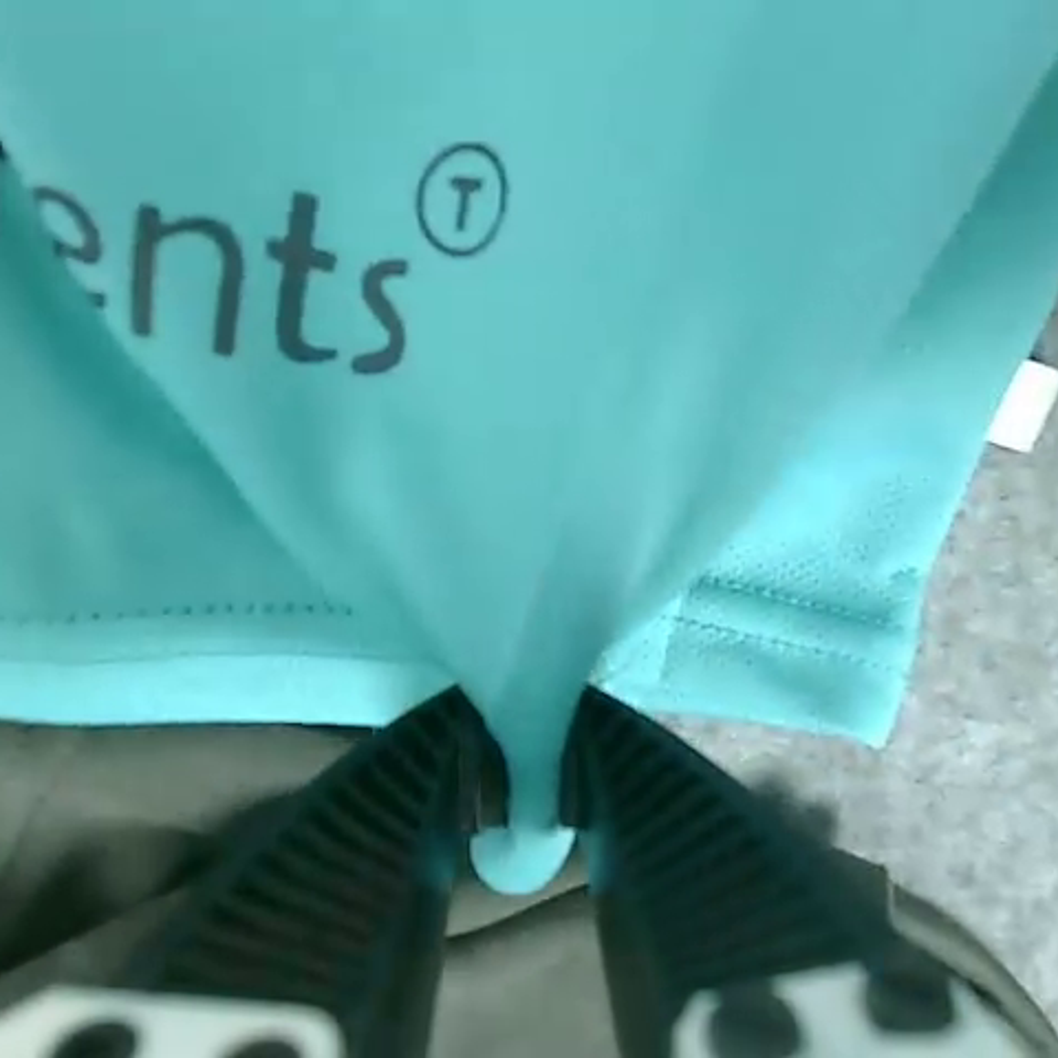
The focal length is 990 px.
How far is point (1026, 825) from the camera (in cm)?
19.5
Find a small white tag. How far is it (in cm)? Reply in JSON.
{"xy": [1030, 408], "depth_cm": 16.2}
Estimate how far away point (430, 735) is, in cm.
11.5
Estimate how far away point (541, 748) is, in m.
0.129
